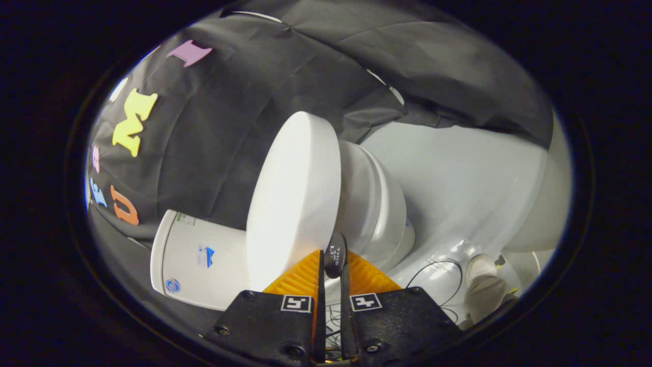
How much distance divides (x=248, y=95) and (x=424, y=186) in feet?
3.061

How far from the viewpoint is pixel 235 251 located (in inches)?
16.86

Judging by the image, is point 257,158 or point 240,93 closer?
point 240,93

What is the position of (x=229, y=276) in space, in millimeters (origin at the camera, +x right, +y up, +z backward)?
(-288, -295, -329)

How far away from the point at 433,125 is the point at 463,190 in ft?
1.285

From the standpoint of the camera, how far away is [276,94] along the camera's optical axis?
69.1cm

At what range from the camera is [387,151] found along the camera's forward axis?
2.549ft

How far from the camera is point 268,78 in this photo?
0.593m

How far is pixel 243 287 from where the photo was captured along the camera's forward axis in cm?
32.3

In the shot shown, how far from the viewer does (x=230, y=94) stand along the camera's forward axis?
1.846 ft

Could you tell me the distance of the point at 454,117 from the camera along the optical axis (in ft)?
1.558

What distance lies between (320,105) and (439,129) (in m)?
0.645

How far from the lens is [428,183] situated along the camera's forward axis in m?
0.544

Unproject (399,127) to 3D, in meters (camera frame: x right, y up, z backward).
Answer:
(0.383, 0.379, -0.801)

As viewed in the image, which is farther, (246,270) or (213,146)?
(213,146)

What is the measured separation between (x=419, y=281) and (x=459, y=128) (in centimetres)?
71.0

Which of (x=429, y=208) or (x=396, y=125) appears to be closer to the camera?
(x=429, y=208)

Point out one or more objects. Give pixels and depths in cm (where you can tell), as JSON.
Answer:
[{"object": "glossy white floor", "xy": [458, 183], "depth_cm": 44.8}, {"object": "tank", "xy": [198, 260]}]
